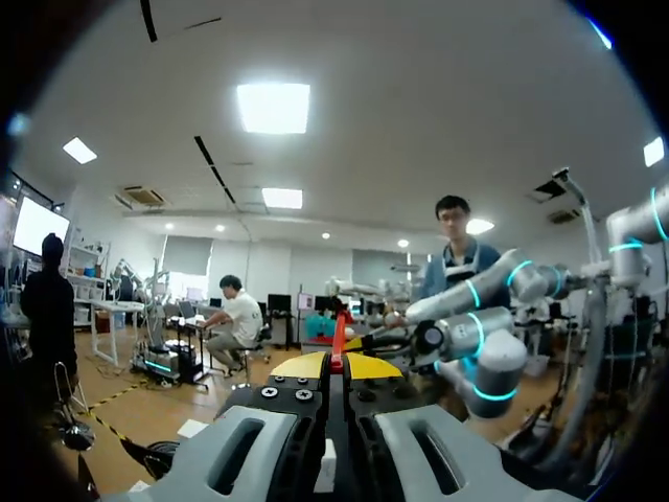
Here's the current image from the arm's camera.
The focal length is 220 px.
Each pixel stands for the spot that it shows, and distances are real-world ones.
I'd like to know the distance between the spot at (466, 90) and the spot at (343, 165).
5.3 ft.
I'd like to know the distance between the spot at (385, 187) and the spot at (323, 164).
3.1 ft.
I'd like to know the distance between the spot at (475, 120) and the spot at (460, 178).
3.5 ft.
Quick one: depth of the spot at (343, 165)?
8.0 ft.
Where along the depth axis is the spot at (475, 120), counting from the camera?
4.7 ft.
Is the spot at (323, 164) at less than 15 ft from the camera? Answer yes or no.
Yes.
In terms of distance to the camera, which is greater: the spot at (460, 178) or the spot at (156, 210)?
The spot at (156, 210).
